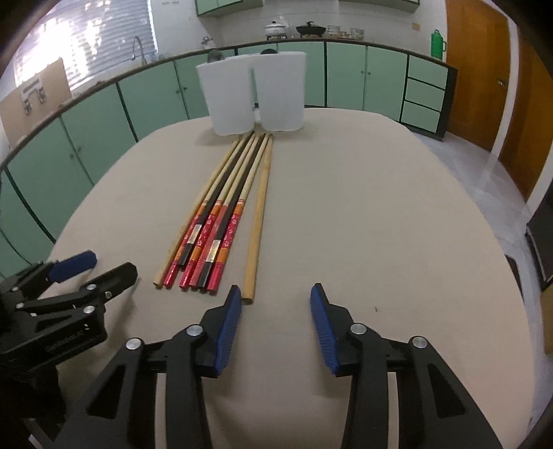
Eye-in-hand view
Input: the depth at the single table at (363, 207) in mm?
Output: around 172 millimetres
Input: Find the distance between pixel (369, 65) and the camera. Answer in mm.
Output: around 1233 millimetres
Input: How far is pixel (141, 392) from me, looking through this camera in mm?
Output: around 44 millimetres
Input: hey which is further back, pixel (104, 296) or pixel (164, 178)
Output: pixel (164, 178)
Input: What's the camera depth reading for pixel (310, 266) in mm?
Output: around 140 millimetres
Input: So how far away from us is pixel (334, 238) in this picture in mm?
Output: around 153 millimetres
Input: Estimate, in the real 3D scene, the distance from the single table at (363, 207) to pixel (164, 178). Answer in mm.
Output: around 231 millimetres
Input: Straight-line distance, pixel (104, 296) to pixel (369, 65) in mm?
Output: around 2073 millimetres
